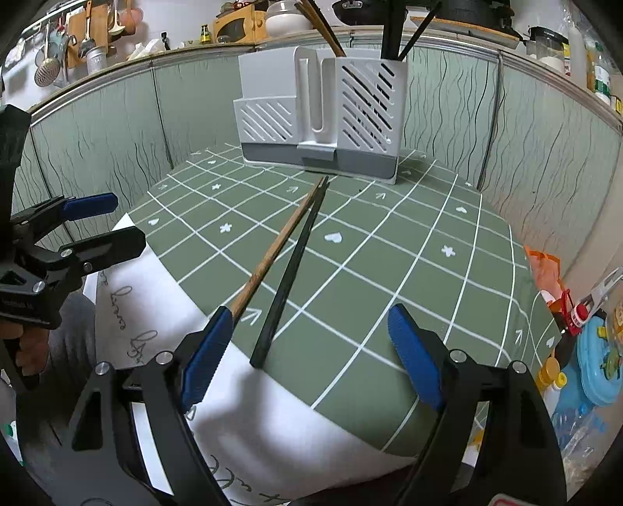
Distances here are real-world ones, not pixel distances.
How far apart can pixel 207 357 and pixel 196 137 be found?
893mm

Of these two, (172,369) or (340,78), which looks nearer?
(172,369)

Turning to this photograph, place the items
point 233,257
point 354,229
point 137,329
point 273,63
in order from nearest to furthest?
point 137,329 → point 233,257 → point 354,229 → point 273,63

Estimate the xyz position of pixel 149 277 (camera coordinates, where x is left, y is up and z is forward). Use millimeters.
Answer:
(145, -26, 182)

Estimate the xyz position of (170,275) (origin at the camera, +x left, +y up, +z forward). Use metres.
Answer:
(0.123, -0.023, 0.185)

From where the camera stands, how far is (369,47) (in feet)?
1.646

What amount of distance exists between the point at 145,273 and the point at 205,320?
91mm

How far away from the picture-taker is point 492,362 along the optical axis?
11.4cm

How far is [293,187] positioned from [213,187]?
11.4cm

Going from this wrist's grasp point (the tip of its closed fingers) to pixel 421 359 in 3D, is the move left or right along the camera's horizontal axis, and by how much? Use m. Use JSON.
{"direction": "right", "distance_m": 0.042}

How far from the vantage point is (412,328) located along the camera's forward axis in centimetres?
9.3

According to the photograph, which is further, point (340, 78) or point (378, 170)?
point (378, 170)

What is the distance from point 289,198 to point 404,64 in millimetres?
206

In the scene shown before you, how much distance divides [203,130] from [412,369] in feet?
3.103

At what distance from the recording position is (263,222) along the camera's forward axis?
0.769 ft

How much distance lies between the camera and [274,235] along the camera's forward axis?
0.219m

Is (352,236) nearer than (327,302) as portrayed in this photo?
No

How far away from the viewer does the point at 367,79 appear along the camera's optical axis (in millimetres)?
215

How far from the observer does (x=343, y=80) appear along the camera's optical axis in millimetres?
224

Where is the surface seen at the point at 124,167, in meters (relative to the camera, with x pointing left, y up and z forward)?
(0.600, 0.263, 0.569)

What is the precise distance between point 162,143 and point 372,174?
0.735 meters

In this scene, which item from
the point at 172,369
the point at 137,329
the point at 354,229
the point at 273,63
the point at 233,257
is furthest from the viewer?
the point at 273,63

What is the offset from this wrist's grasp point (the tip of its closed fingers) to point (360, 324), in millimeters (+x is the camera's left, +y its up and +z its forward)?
(-32, -13, 20)

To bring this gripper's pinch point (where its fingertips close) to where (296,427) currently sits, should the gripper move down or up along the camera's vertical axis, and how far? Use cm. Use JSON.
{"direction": "down", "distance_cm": 5.8}

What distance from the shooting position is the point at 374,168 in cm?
28.8

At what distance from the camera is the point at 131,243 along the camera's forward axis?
10.5 cm

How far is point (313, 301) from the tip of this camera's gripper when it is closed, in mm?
35
